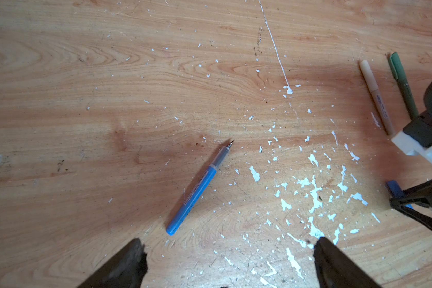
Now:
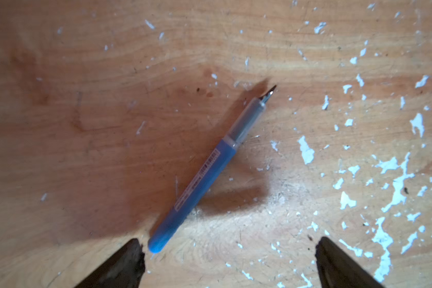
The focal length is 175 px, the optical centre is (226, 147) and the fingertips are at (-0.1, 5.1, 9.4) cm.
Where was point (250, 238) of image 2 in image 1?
[228, 231]
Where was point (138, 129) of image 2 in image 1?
[166, 162]
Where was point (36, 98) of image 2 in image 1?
[120, 148]
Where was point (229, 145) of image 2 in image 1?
[213, 168]
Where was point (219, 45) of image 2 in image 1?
[206, 125]
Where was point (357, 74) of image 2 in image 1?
[273, 136]
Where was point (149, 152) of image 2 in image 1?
[170, 175]
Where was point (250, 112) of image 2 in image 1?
[222, 152]
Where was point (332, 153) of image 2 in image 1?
[269, 175]
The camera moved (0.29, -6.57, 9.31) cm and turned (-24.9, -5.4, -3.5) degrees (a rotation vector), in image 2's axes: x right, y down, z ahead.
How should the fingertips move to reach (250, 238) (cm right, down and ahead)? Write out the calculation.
Same point in image 1: (228, 231)
Lens distortion: small
With the camera's turn undone = (228, 231) rotated by (24.9, 5.4, 3.5) degrees = (241, 150)
Parallax in y = 150 - 238 = -88 px
Pixels from centre = 150 - 147 = 3 px
Depth = (focal length * move down - pixels from centre * move ahead) / parallax = (175 * (-6.57) - 3 * 9.31) / (-88) = (-1149.75 - 27.93) / (-88) = -1177.68 / (-88) = 13.4 cm
Right of the camera ~ 1.8 cm
Down from the camera ~ 6.5 cm
Offset = (right, down, depth) - fingertips = (1.8, 6.5, 13.4) - (-0.1, 5.1, 9.4) = (1.9, 1.4, 4.0) cm
Between the fingers? no
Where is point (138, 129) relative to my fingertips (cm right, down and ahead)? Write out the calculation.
Same point in image 1: (166, 162)
Lens distortion: small, but non-square pixels can throw off triangulation
Depth by eye ~ 10.3 cm
Right of the camera = (x - centre x) * depth / focal length = (138 - 226) * 10.3 / 175 = -5.2 cm
Down from the camera = (y - centre y) * depth / focal length = (129 - 147) * 10.3 / 175 = -1.1 cm
Offset = (right, down, depth) - fingertips = (-5.2, -1.1, 10.3) - (-0.1, 5.1, 9.4) = (-5.1, -6.2, 0.9) cm
Between the fingers? no
